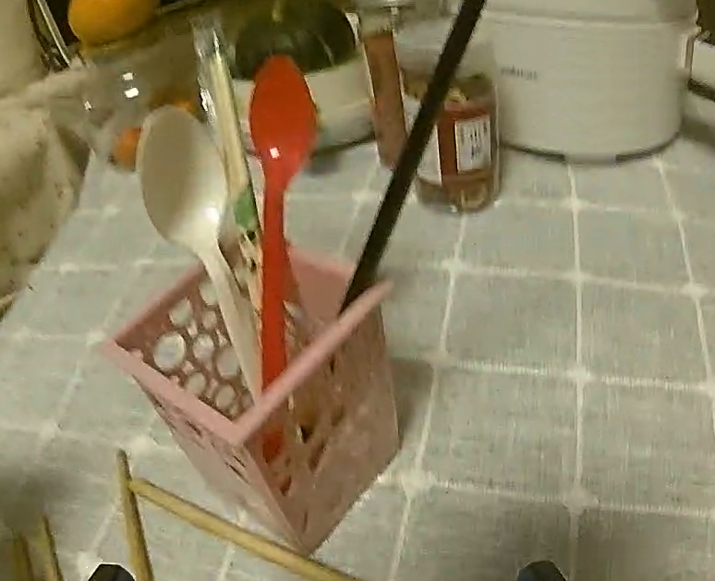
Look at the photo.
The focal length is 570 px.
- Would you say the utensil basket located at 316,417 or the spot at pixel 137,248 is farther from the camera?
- the spot at pixel 137,248
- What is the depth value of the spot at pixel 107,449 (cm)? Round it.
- roughly 27 centimeters
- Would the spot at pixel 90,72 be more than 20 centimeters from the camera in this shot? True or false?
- true
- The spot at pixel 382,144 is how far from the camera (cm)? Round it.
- roughly 41 centimeters
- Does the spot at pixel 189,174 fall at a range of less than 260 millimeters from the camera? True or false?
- true
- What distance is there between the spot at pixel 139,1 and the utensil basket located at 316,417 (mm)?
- roughly 398 millimeters
